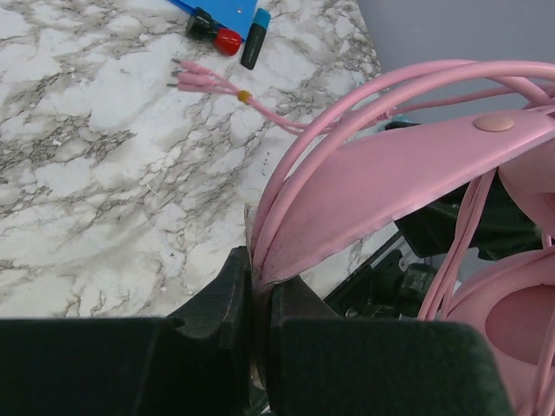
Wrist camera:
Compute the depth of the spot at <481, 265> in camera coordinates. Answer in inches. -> Its depth is about 32.2 in.
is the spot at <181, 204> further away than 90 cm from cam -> No.
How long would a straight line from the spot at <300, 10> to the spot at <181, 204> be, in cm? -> My estimate is 43.3 cm.
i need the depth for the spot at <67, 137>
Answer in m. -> Looks like 0.417 m.
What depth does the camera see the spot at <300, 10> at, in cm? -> I'd say 64.2 cm.
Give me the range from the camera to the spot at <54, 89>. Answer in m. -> Approximately 0.413 m.
